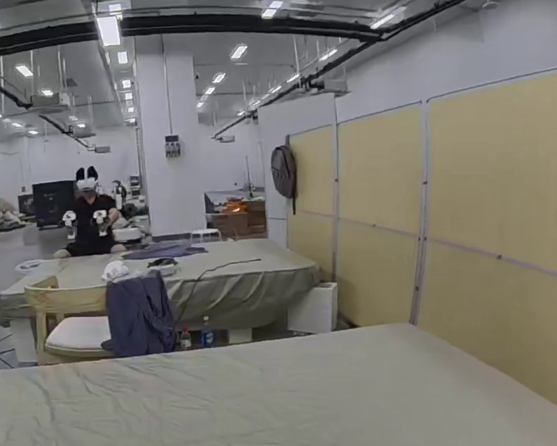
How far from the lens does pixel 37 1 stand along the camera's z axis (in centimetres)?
528.2

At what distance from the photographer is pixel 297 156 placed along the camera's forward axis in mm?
3547

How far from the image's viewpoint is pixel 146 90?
655.0cm

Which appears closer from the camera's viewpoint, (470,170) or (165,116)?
(470,170)

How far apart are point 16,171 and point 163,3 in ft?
15.554

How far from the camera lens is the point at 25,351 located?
6.751ft

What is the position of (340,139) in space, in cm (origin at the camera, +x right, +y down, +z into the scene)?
(44.3, -57.9, 278.1)

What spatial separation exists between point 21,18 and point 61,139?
2.889 meters

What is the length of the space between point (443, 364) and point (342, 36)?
284.77 inches

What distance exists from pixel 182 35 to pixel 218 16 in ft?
2.811

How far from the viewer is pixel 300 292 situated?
2.472 metres

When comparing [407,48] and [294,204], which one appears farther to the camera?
[407,48]

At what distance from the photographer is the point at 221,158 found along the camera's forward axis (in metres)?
8.318

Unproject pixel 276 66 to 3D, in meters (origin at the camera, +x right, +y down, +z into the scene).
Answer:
(0.097, -3.773, 9.424)

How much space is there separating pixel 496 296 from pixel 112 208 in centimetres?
304.4

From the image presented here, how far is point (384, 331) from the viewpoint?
145.8 cm

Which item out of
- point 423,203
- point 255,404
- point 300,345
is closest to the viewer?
point 255,404

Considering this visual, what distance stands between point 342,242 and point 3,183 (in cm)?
779.7

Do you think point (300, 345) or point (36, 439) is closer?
point (36, 439)

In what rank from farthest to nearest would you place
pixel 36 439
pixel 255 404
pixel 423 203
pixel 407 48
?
pixel 407 48, pixel 423 203, pixel 255 404, pixel 36 439

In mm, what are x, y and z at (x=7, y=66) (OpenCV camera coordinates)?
(-5434, -3519, 6724)

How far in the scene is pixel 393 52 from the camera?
892.0cm

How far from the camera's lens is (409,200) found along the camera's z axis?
207.7cm
